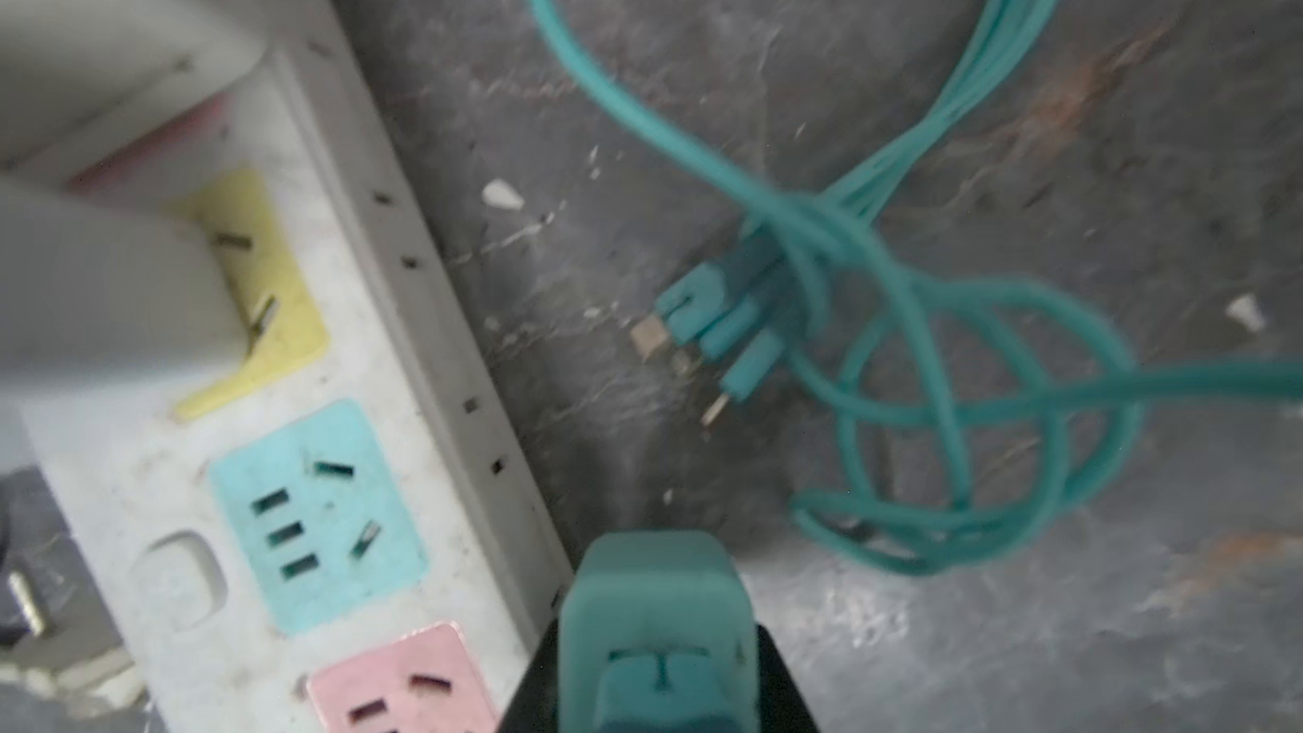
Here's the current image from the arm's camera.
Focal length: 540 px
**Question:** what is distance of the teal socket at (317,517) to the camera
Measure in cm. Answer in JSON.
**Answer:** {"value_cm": 9.6}

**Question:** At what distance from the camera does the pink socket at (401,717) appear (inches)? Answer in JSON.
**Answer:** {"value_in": 3.8}

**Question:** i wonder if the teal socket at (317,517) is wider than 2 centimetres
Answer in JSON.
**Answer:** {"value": true}

